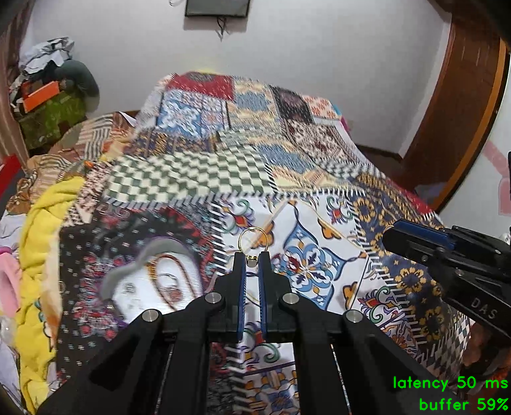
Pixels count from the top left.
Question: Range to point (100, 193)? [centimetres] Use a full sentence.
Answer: From where the picture was taken, point (100, 193) is about 24.8 cm away.

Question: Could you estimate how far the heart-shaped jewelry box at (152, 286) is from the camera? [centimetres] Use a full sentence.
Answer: The camera is separated from the heart-shaped jewelry box at (152, 286) by 16.0 cm.

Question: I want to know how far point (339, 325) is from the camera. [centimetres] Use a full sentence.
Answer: The camera sees point (339, 325) at a depth of 6.5 cm.

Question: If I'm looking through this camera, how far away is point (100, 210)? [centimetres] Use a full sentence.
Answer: Point (100, 210) lies at roughly 21.6 cm from the camera.

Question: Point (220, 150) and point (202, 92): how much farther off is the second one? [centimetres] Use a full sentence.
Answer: The depth of point (202, 92) exceeds that of point (220, 150) by 15.7 cm.

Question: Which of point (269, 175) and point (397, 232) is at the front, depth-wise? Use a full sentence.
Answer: Of point (269, 175) and point (397, 232), the shallower in depth is point (397, 232).

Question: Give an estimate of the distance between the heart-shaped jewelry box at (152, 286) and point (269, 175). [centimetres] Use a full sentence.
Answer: The heart-shaped jewelry box at (152, 286) and point (269, 175) are 21.6 cm apart.

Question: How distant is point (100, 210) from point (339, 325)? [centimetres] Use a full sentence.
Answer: The real-world distance between point (339, 325) and point (100, 210) is approximately 28.5 cm.

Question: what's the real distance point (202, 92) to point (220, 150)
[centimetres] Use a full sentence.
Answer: Measured point to point, point (202, 92) and point (220, 150) are 31.4 cm apart.

